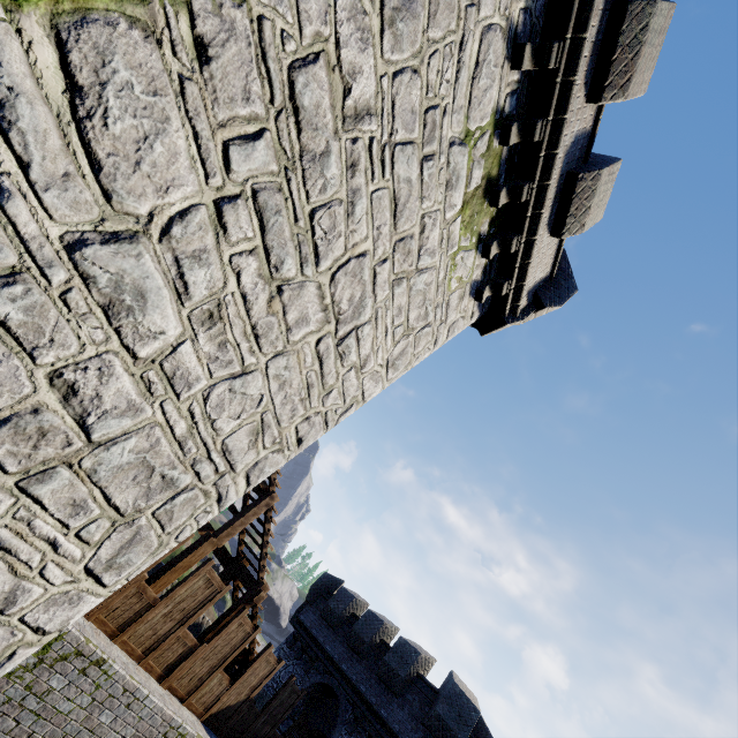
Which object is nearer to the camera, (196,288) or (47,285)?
(47,285)

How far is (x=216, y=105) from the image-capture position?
3098mm

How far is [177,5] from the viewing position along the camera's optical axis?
266 cm

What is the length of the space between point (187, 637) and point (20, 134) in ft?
33.7

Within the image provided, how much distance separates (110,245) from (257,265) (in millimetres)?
1363

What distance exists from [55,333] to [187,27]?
2.56 meters

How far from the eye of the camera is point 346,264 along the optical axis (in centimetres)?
496

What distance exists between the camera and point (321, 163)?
4035 millimetres

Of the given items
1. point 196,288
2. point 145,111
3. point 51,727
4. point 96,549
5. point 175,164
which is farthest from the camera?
point 51,727

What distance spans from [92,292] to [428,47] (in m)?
4.58

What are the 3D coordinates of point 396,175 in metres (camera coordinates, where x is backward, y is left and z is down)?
(-4.91, -0.36, -2.57)

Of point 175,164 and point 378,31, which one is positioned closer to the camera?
point 175,164

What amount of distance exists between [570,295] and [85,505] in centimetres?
1101

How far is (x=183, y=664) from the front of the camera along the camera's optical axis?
8727 millimetres

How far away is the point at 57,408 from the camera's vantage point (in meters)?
3.21

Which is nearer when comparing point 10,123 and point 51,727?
point 10,123

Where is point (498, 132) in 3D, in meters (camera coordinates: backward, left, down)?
(-6.16, -2.17, -3.96)

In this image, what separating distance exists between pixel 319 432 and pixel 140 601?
576 cm

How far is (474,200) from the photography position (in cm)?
652

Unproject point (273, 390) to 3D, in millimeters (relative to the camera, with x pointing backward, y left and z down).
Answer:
(-4988, 1286, 288)

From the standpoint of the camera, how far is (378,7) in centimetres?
375

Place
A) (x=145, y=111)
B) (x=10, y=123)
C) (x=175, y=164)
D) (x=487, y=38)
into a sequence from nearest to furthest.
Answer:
(x=10, y=123)
(x=145, y=111)
(x=175, y=164)
(x=487, y=38)

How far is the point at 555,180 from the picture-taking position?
7426mm
